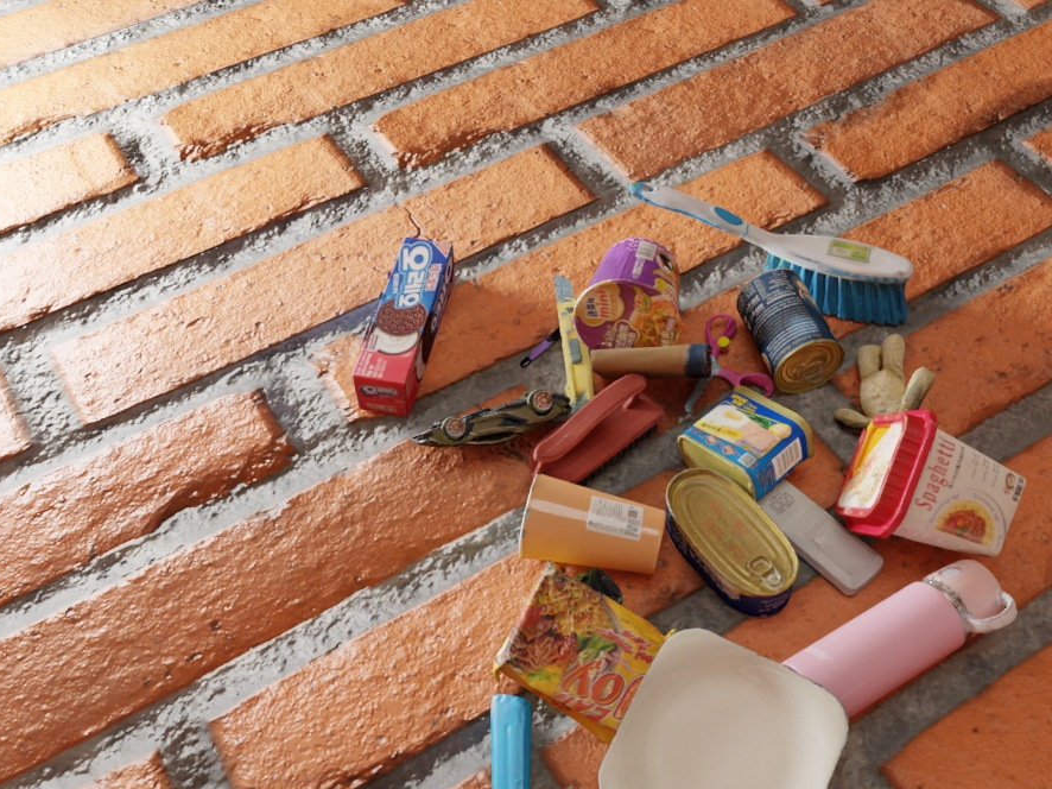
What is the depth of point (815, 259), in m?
1.13
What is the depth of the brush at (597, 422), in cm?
104.3
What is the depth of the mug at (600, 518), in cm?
97.9
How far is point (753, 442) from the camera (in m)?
1.00
